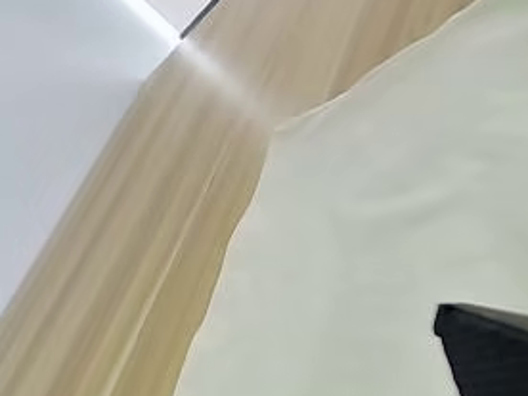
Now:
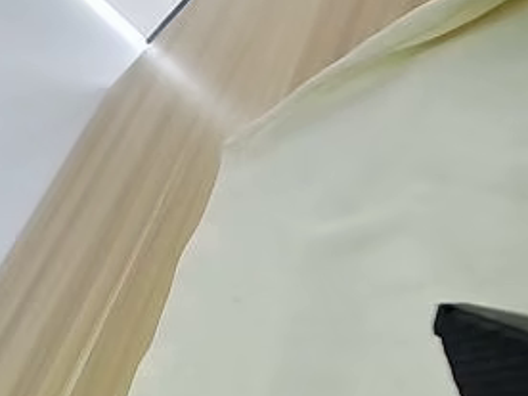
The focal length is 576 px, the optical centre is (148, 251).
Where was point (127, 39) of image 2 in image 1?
[161, 34]
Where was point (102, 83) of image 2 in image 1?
[136, 77]
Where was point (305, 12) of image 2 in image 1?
[349, 3]
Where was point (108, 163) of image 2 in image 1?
[147, 154]
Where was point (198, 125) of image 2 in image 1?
[241, 114]
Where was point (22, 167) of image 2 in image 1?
[59, 159]
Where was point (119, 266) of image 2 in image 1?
[165, 249]
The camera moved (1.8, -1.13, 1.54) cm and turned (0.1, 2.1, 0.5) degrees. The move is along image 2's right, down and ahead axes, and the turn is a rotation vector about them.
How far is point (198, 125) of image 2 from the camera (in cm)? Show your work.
Match in image 1: (241, 114)
Lens distortion: small
Corrected for the turn = (241, 114) rotated by (-0.1, -2.1, -0.5) degrees = (218, 115)
Shift in x = 218 - 198 = 20 px
Pixels from centre = 218 - 148 = 70 px
Depth = (focal length × move right - pixels from centre × move ahead) / shift = (576 × 1.8 - 70 × 1.54) / 20 = (1036.8 - 107.8) / 20 = 929 / 20 = 46.5 cm
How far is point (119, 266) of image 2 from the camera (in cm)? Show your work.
Match in image 1: (165, 249)
Lens distortion: small
Corrected for the turn = (165, 249) rotated by (-0.1, -2.1, -0.5) degrees = (144, 250)
Shift in x = 144 - 119 = 25 px
Pixels from centre = 144 - 148 = -4 px
Depth = (focal length × move right - pixels from centre × move ahead) / shift = (576 × 1.8 - (-4) × 1.54) / 25 = (1036.8 - (-6.16)) / 25 = 1042.96 / 25 = 41.7 cm
